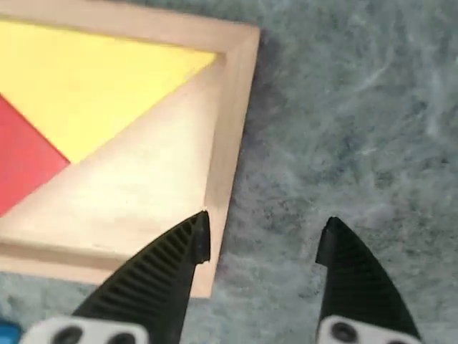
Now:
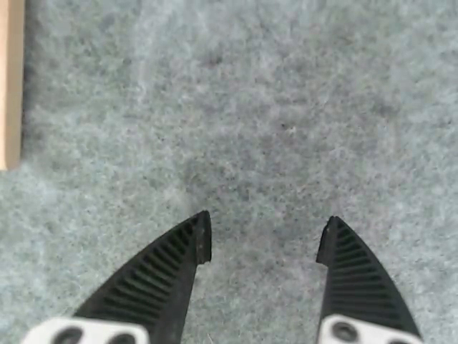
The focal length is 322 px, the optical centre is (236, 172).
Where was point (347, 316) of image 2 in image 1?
on the gripper
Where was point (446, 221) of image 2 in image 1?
out of view
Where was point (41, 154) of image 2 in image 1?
[227, 278]
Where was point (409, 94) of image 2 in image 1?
out of view
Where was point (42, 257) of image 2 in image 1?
[218, 333]
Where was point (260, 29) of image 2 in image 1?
[407, 208]
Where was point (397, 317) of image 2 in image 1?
on the gripper
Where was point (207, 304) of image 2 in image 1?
out of view
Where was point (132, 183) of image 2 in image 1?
[287, 296]
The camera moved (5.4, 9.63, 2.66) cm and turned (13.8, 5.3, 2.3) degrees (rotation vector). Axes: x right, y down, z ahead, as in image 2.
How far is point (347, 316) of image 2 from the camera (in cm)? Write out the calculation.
Same point in image 1: it moves with the camera, so can't triangulate
Depth: about 8.1 cm
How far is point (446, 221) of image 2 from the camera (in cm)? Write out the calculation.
Same point in image 1: out of view, so can't triangulate
Depth: about 13.4 cm
